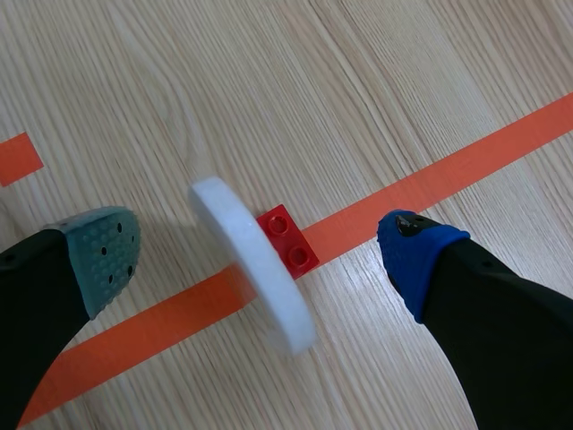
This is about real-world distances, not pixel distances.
Q: How far do you reckon the point at 253,319 is from the point at 72,108? Answer in a sentence.
A: The vector from the point at 253,319 to the point at 72,108 has a length of 14.4 centimeters.
Q: Is there a red brick in this image?
A: Yes
Q: Where along the depth axis is the point at 202,280, counting from the camera? Answer in a sentence.
A: The image puts the point at 202,280 at a depth of 17.4 centimeters.
